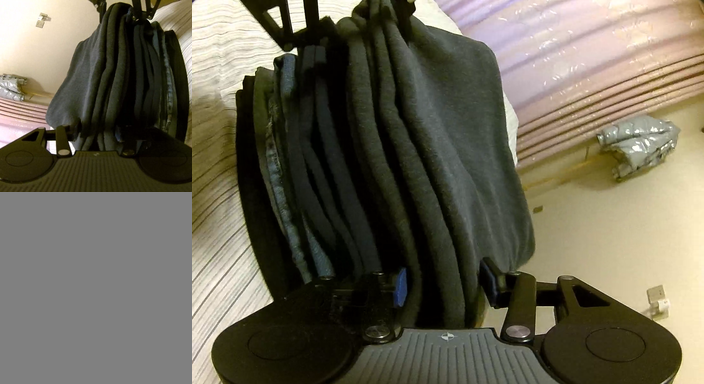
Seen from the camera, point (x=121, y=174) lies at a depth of 1.7 inches.
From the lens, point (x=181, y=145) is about 2.1 inches away.
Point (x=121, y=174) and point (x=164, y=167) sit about 1.0 inches from each other.
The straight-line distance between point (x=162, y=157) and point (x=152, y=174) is 0.6 inches.
